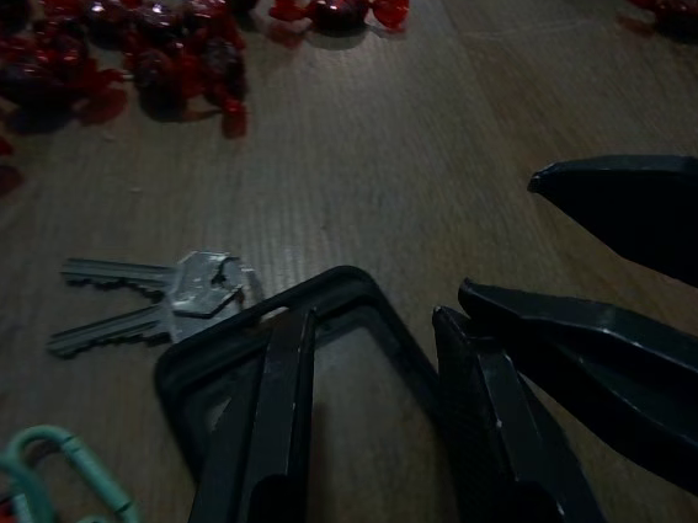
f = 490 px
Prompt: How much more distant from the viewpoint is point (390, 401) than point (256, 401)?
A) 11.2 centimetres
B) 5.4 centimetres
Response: B

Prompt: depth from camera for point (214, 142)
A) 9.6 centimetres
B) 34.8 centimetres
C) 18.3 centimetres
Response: C

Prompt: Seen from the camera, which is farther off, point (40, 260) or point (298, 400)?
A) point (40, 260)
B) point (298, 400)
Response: A

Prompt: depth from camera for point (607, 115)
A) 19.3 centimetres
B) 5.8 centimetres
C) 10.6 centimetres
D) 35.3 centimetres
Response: A

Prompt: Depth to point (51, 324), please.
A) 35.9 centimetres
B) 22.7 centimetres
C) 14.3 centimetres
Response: C

